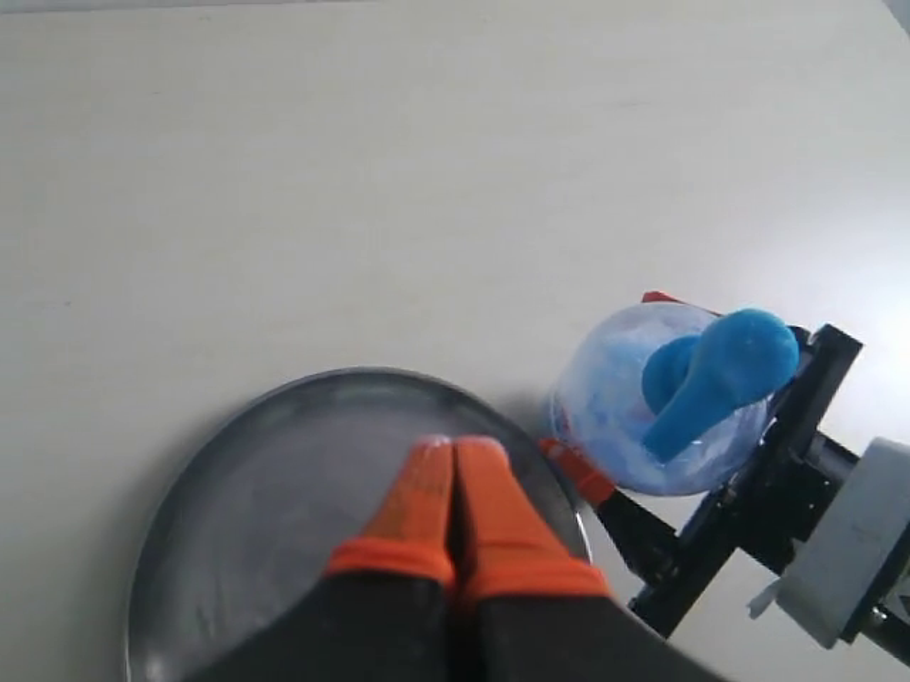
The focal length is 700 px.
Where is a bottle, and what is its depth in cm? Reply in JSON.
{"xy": [661, 397], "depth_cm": 26.9}
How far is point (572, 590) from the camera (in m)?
0.08
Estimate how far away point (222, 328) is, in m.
0.44
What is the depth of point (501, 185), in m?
0.56
